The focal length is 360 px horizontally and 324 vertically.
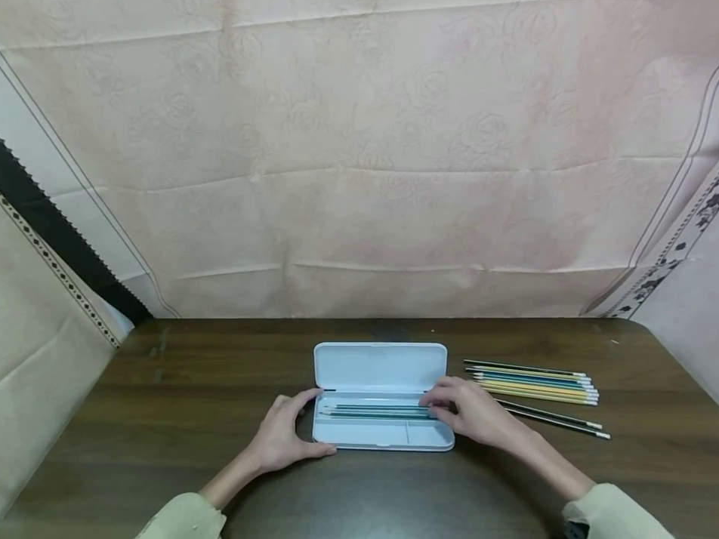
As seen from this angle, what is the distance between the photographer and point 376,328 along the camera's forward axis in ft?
2.331

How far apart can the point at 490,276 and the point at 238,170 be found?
443 millimetres

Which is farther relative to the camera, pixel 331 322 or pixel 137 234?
pixel 331 322

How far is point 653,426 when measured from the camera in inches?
21.62

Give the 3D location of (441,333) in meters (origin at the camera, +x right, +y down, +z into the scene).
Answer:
(0.154, 0.135, 0.703)

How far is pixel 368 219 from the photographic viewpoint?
53.8cm

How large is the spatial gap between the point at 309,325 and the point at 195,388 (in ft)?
0.793

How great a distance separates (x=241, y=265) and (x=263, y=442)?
12.08 inches

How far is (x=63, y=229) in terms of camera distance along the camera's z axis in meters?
0.500

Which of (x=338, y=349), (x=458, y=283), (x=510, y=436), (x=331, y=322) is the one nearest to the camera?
(x=510, y=436)

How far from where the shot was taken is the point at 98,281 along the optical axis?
59.3 centimetres

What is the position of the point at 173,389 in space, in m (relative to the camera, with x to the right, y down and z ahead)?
(-0.316, 0.227, 0.583)

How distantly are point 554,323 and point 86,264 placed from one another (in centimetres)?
86.1

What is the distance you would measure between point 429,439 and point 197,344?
0.454 metres

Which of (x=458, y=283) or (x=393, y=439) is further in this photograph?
(x=458, y=283)

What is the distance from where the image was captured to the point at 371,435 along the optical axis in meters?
0.518

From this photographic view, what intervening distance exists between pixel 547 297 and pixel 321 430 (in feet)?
1.537

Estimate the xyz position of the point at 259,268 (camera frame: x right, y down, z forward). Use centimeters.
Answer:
(-17.6, -0.2, 61.4)

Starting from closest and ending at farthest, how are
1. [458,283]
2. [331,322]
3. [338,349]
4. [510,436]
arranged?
[510,436] → [338,349] → [458,283] → [331,322]

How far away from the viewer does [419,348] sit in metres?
0.555

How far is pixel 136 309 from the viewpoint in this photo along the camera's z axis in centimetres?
69.9

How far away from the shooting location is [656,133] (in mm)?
483

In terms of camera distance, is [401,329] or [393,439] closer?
[393,439]
